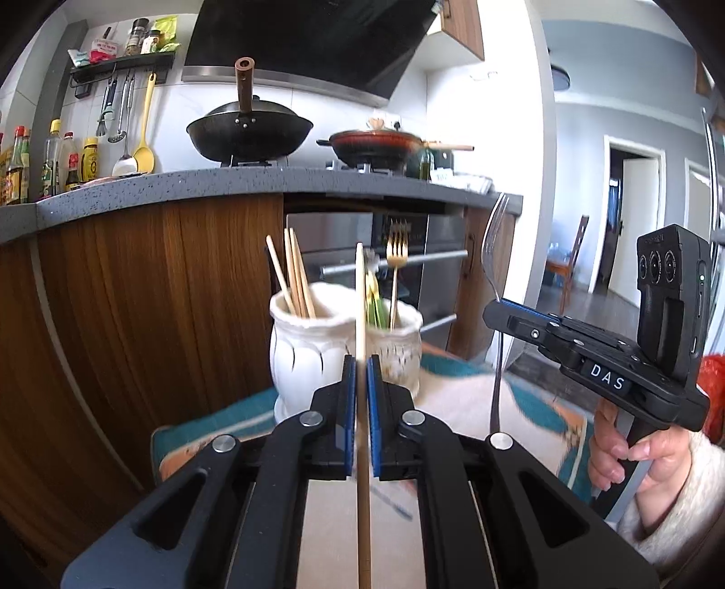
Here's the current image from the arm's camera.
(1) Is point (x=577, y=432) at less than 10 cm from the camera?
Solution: No
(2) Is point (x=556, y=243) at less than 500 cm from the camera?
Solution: Yes
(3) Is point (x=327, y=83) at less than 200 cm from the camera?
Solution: Yes
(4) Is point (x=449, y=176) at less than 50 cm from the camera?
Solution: No
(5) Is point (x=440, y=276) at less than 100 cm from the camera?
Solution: Yes
